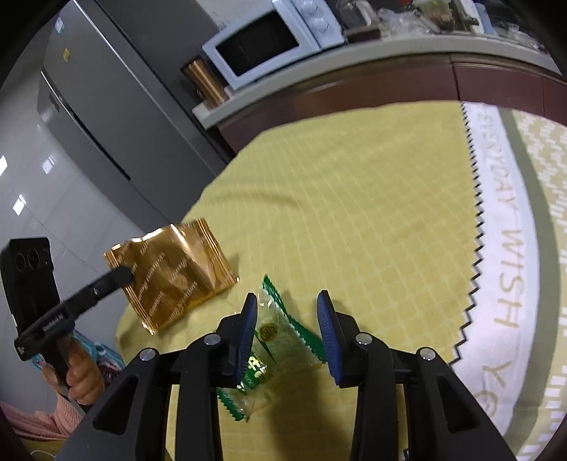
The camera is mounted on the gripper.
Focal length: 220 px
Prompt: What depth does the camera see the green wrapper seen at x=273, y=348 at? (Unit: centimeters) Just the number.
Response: 12.2

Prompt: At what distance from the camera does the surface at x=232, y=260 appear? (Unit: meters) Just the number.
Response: 0.196

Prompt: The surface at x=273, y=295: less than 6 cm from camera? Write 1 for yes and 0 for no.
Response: 0

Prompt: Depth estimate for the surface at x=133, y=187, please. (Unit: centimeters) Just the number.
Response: 81.6

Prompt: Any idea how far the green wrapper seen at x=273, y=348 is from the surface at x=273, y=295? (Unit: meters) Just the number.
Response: 0.034

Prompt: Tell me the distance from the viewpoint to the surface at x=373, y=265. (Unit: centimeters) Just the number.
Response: 12.8

